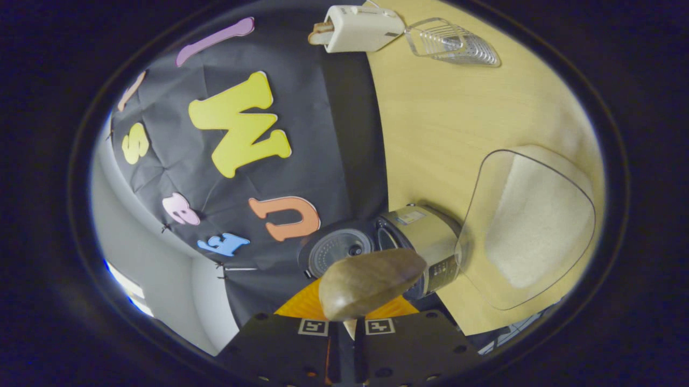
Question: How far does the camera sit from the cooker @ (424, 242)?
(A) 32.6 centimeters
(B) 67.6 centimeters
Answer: A

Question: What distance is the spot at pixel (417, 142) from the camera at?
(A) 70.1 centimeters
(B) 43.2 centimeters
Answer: B

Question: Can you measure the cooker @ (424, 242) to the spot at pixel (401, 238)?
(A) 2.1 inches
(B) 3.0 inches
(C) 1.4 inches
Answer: A

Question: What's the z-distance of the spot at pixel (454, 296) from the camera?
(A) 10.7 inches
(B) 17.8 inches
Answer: B

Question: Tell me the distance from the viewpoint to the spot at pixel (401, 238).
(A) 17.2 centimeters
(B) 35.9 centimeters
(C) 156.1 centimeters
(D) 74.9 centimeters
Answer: B

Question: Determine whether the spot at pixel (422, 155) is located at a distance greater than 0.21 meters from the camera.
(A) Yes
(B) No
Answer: A

